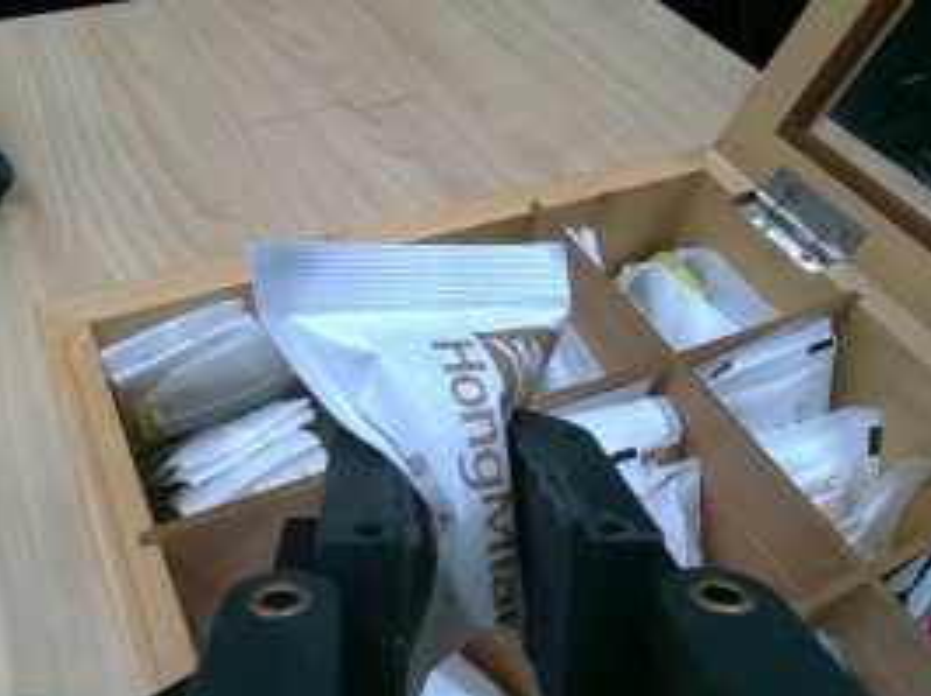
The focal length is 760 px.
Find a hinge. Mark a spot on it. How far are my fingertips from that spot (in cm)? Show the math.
Where the fingertips would meet: at (453, 478), depth: about 11.2 cm
Hinge: at (785, 208), depth: about 24.7 cm
Ahead = object depth - fingertip depth = 24.7 - 11.2 = 13.5 cm
Right of the fingertips: about 12.0 cm
Down from the fingertips: about -7.8 cm
Straight-line distance = sqrt(ahead^2 + right^2 + down^2) = sqrt(13.5^2 + 12.0^2 + (-7.8)^2) = 19.7 cm
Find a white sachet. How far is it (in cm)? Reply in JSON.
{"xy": [414, 327], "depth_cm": 9.9}
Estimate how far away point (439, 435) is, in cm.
9.4
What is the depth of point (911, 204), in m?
0.226
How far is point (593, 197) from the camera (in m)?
0.245
